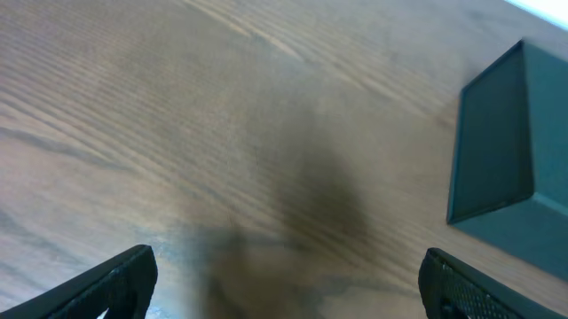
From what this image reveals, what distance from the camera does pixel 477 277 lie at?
71mm

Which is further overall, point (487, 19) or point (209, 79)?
point (487, 19)

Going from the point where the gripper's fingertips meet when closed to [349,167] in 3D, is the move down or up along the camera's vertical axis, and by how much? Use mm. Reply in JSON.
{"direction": "up", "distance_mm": 27}

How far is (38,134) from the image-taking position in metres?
0.21

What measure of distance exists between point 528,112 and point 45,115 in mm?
374

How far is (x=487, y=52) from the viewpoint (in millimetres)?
403

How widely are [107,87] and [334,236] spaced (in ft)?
0.73

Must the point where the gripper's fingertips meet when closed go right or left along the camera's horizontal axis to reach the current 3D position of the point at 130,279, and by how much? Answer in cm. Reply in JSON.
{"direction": "left", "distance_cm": 4.3}

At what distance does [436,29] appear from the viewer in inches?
15.57

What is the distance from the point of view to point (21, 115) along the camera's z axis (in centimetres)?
21.1

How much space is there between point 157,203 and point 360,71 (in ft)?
0.81

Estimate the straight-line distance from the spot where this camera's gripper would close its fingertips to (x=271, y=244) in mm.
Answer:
123

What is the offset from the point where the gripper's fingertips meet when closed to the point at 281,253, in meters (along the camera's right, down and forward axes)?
(-0.002, 0.036, 0.118)

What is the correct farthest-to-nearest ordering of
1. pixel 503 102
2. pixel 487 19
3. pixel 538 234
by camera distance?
pixel 487 19, pixel 503 102, pixel 538 234

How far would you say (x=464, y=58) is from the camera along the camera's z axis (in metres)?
0.38

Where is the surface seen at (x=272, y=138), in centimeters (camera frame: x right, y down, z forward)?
(-1.1, -1.9, 25.5)

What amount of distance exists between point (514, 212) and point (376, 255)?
0.11 m

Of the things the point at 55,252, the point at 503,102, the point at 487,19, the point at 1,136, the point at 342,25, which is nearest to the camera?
the point at 55,252

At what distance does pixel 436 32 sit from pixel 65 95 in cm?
43.5

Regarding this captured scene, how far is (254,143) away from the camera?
0.813 ft

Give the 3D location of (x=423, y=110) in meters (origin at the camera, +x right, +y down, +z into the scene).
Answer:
(0.153, -0.055, 0.318)

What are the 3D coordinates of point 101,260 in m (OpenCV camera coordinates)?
(-0.118, 0.065, 0.184)

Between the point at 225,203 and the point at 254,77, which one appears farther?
the point at 254,77

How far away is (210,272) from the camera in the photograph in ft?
0.64

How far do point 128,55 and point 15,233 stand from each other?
0.16m

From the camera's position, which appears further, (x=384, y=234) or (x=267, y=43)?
(x=267, y=43)

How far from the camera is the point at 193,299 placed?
7.36 inches
